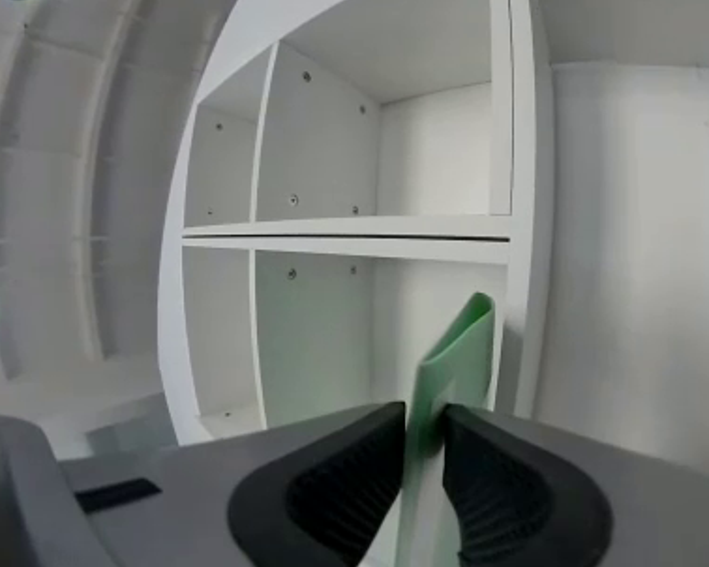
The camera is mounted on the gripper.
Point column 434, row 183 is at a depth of 455 millimetres.
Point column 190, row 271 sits 610 millimetres from the camera.
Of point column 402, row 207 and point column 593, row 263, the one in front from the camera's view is point column 593, row 263.
